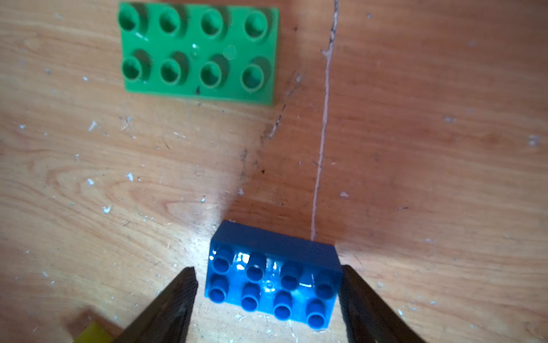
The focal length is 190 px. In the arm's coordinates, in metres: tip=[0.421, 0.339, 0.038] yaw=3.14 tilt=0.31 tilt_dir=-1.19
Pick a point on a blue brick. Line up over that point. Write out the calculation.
Blue brick: at (273, 279)
Where the gripper would land: (269, 277)
Offset right in the image ≈ 0.002 m
Offset up in the image ≈ 0.002 m
Image right, in the arm's axes = (cos(yaw), sin(yaw)) = (cos(3.14), sin(3.14)) = (-1.000, 0.002)
Image up, in the arm's axes = (-sin(yaw), cos(yaw)) = (-0.002, -1.000)
Move = offset right × image right + offset up × image up = 0.002 × (-1.000, 0.002) + 0.002 × (-0.002, -1.000) = (-0.002, -0.002) m
Goal = tip + move = (0.421, 0.339) + (-0.002, -0.002) = (0.419, 0.337) m
Length of the move = √((-0.002)² + (-0.002)²) = 0.003 m
Lined up already (within 0.02 m)? 0.003 < 0.02, so yes
